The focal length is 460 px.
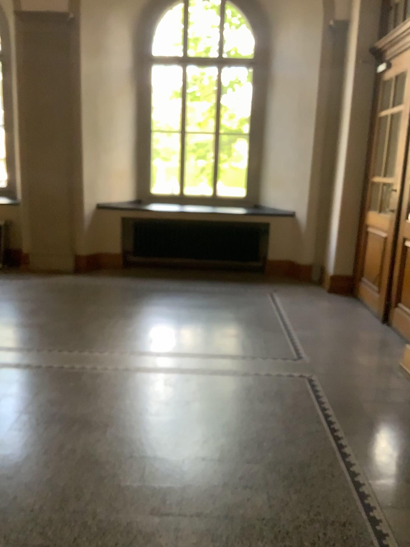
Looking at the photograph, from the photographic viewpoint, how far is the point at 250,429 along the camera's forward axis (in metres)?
2.66

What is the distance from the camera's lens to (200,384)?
3.20 metres

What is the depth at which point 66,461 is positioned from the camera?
2312 mm

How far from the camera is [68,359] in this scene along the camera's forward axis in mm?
3549

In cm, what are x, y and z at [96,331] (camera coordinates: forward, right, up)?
(415, -97, -57)

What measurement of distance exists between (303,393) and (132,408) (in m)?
1.14

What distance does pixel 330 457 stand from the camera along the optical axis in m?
2.42

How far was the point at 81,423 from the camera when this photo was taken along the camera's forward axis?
2660 millimetres

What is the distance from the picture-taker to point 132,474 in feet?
7.34

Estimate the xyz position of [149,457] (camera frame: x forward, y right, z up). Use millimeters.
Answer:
(2373, -280, -973)

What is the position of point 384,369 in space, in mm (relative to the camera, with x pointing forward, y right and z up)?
(3559, 1387, -786)

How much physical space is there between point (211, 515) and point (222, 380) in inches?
51.4

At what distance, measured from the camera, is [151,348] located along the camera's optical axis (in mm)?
3805

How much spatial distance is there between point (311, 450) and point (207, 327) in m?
1.99

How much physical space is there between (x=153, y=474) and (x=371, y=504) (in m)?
1.02

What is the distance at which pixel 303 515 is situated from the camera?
2.01m

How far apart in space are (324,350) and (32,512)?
8.57 feet
